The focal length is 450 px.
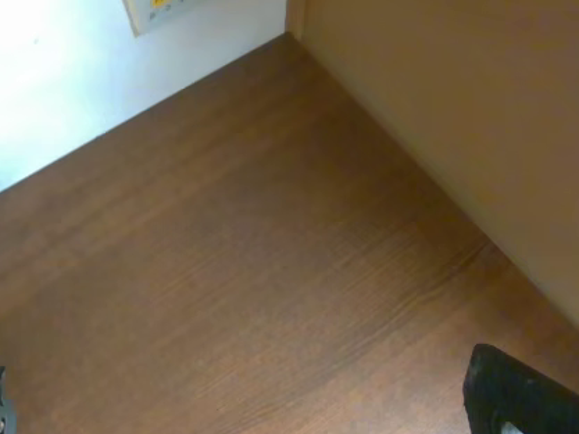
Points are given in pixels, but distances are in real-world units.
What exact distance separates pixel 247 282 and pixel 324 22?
0.36 m

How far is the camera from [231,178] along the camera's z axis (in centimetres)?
58.3

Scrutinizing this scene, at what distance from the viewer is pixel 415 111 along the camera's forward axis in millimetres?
563

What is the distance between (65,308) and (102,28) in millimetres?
319

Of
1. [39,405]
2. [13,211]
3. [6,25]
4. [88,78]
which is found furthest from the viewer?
[13,211]

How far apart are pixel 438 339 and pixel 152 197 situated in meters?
0.38

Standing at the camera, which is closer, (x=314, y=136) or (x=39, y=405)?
(x=39, y=405)

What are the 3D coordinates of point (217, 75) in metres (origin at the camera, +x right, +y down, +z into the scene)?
(-0.106, -0.206, 0.643)

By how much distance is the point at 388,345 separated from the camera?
1.706 ft

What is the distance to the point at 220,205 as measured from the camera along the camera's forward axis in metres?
0.57

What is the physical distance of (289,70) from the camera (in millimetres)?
657

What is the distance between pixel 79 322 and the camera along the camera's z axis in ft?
1.63

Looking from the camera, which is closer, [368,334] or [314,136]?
[368,334]

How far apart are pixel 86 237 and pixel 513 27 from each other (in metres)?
0.50

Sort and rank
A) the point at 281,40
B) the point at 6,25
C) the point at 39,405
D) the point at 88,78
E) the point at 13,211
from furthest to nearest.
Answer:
the point at 281,40
the point at 13,211
the point at 88,78
the point at 39,405
the point at 6,25

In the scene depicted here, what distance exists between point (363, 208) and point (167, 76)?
1.023 ft

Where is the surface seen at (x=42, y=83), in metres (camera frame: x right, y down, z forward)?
(-0.273, -0.147, 0.464)

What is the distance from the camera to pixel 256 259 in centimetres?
54.3

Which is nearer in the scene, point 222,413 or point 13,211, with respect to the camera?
point 222,413

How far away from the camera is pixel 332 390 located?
1.628 ft

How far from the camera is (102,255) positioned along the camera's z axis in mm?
527

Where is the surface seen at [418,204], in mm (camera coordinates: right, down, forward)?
(160, -16, 590)

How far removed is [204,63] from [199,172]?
161mm
